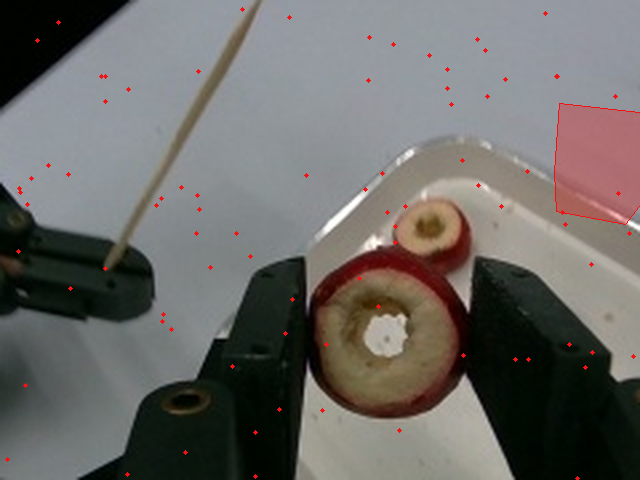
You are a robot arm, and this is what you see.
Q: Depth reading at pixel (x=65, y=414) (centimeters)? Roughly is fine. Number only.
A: 27
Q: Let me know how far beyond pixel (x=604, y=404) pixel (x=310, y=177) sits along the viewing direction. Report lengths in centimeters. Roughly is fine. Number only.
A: 22
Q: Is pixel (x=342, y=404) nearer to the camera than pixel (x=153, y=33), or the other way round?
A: pixel (x=342, y=404)
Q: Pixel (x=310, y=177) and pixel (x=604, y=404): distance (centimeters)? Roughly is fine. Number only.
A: 23
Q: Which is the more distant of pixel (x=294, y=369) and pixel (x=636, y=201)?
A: pixel (x=636, y=201)
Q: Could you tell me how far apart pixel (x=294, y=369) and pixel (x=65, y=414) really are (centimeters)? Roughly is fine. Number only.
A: 23
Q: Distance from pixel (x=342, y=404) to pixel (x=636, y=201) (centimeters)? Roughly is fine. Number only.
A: 18
